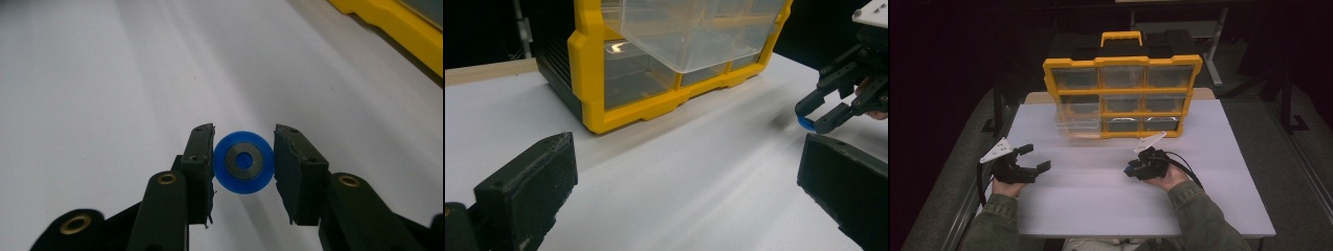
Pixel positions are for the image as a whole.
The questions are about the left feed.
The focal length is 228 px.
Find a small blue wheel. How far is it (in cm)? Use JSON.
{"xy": [243, 161], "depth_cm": 8.7}
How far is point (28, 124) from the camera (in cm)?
17.7
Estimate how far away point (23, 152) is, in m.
0.166
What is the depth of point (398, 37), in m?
0.165
